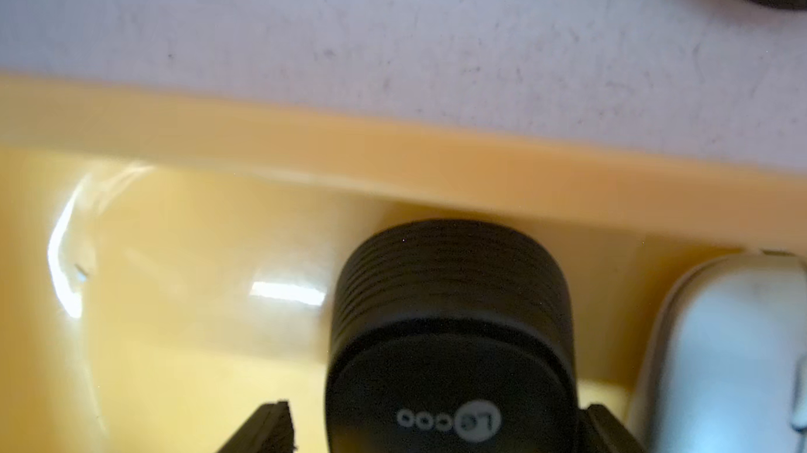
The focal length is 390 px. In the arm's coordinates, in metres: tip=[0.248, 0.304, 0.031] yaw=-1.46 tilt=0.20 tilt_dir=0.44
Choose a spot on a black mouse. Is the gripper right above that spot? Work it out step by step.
Black mouse: pixel (450, 370)
Spot straight below the gripper: (444, 428)
Offset right in the image ≈ 0.001 m
Offset up in the image ≈ 0.022 m
Image right, in the arm's axes = (cos(yaw), sin(yaw)) = (cos(-1.46), sin(-1.46)) = (0.111, -0.994)
Image up, in the arm's axes = (-sin(yaw), cos(yaw)) = (0.994, 0.111)
Move = offset right · image right + offset up · image up = 0.001 · (0.111, -0.994) + 0.022 · (0.994, 0.111) = (0.022, 0.001) m
Goal = tip + move = (0.248, 0.304) + (0.022, 0.001) = (0.270, 0.305) m
Distance to move = √(0.022² + 0.001²) = 0.022 m
Lined up (within 0.02 m)? 0.022 ≥ 0.02, so no
